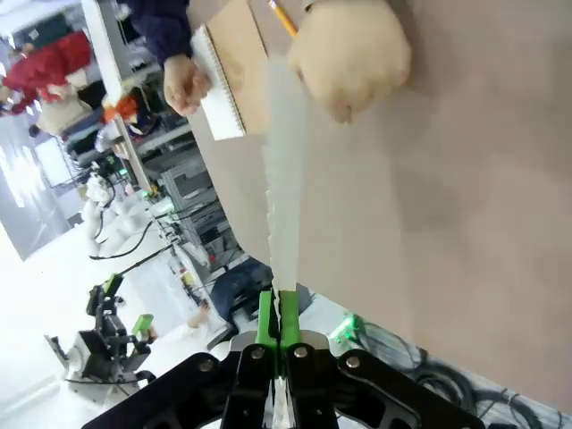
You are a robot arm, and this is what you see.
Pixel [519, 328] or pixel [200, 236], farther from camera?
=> Pixel [200, 236]
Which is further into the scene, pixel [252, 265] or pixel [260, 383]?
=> Pixel [252, 265]
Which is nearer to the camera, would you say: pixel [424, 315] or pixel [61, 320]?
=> Pixel [424, 315]
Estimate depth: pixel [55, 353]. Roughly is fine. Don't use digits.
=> Three hundred fifty millimetres
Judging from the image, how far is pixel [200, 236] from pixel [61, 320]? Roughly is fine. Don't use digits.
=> Two thousand three hundred fifty-eight millimetres
